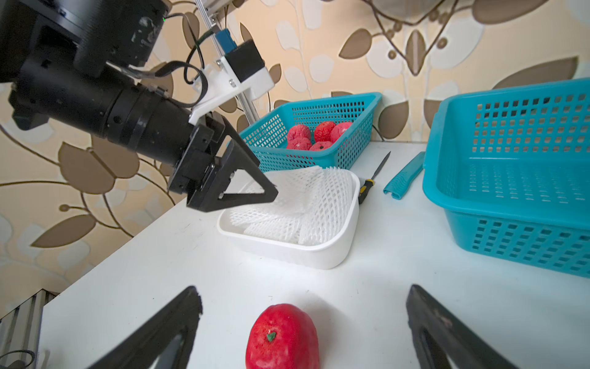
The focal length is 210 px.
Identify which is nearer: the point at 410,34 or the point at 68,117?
the point at 68,117

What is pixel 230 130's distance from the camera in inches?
9.77

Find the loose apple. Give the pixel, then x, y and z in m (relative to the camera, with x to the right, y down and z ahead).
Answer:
(283, 335), at (-0.016, 0.136, 0.195)

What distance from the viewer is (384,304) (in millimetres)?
245

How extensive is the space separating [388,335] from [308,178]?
0.749ft

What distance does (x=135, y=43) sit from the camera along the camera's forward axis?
0.169 metres

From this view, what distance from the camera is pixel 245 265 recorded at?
1.185ft

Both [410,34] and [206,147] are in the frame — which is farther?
[410,34]

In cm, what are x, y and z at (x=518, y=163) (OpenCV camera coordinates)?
(35.0, -2.6, 33.1)

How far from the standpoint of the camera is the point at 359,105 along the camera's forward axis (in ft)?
1.709

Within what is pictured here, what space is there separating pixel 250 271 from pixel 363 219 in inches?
8.16

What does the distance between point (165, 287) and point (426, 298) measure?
451 mm

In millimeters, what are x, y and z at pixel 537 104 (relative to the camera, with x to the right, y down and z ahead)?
(347, -104, 300)

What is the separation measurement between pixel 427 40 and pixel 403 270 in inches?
15.26

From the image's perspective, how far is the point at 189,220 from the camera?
536 mm

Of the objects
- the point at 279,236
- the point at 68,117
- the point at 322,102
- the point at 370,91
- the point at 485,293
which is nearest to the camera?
the point at 68,117

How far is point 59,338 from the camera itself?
0.379 metres

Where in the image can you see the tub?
[303,255]

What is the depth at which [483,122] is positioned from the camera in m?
0.343
